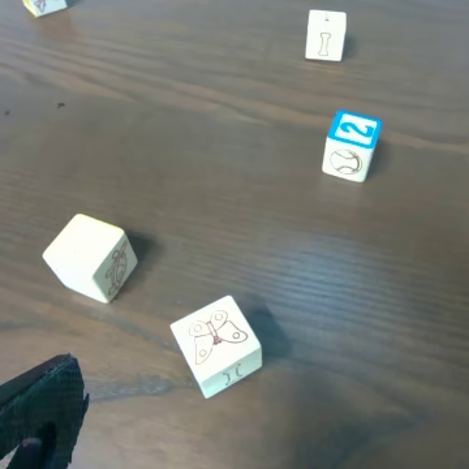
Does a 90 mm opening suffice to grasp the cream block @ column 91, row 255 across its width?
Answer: Yes
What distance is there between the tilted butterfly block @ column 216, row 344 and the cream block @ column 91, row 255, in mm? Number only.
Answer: 76
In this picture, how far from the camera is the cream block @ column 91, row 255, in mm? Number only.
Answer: 201
